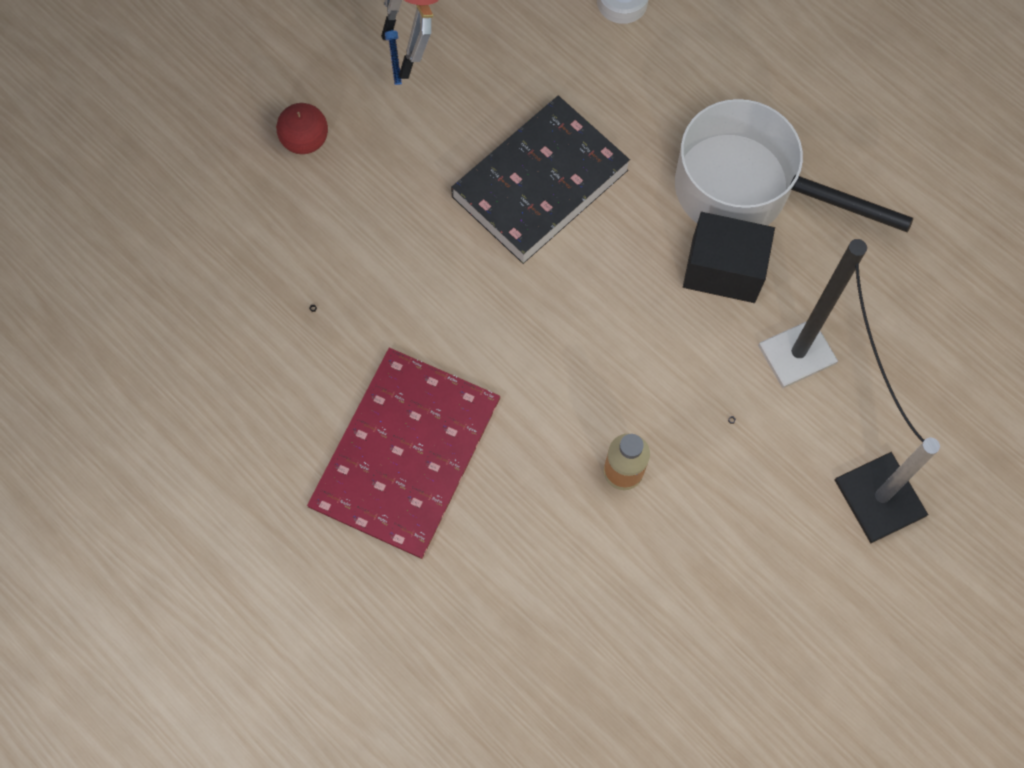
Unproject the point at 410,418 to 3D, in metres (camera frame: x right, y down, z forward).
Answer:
(-0.138, 0.047, 1.974)

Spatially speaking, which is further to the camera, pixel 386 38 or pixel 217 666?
pixel 386 38

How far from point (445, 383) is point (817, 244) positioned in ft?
1.883

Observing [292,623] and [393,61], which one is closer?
[292,623]

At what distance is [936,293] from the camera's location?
6.758 feet

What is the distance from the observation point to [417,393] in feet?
6.516

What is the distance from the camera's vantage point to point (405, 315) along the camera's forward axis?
80.15 inches

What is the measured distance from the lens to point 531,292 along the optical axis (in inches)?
80.73

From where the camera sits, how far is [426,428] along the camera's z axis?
196.9 centimetres

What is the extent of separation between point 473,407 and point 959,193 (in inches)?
30.77

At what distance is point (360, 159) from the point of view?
2117 mm

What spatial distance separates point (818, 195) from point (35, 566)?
1167 millimetres

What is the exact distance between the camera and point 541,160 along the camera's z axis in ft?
6.835

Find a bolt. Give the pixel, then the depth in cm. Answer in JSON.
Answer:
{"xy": [394, 55], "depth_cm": 207.9}

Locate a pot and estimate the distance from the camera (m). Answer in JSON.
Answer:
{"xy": [753, 168], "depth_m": 2.118}

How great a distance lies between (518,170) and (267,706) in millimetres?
818

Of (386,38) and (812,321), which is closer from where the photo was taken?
(812,321)

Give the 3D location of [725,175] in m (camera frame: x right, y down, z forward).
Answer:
(0.311, -0.304, 2.113)

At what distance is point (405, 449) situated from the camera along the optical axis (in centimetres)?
195.9
